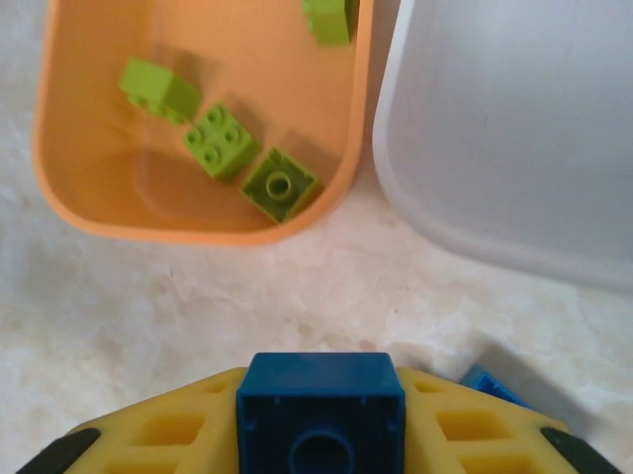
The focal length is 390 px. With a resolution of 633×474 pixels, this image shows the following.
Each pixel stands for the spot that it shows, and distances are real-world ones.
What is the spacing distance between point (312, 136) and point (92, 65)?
129 millimetres

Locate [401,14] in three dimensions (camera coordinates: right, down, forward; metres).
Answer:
(0.034, -0.092, 0.156)

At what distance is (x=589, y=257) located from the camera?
191mm

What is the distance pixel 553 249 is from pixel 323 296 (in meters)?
0.121

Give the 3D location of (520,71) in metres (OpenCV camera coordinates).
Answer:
(0.108, -0.090, 0.205)

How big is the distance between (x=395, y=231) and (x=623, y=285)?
0.113 m

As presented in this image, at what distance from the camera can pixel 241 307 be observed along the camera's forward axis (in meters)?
0.228

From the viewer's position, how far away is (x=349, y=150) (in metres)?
0.155

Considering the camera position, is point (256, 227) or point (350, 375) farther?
point (256, 227)

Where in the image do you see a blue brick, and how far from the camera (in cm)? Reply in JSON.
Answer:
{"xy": [320, 400], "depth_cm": 7.0}

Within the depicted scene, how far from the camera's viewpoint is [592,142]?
19.4 centimetres

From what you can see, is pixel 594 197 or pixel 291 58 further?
pixel 291 58

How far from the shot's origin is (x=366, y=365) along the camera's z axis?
0.078 m

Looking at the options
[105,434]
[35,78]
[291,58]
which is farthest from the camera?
[35,78]

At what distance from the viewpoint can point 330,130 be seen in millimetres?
222

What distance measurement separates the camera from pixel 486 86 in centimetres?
20.8

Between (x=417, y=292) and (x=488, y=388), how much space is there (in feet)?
0.184

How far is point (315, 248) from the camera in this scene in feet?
0.730
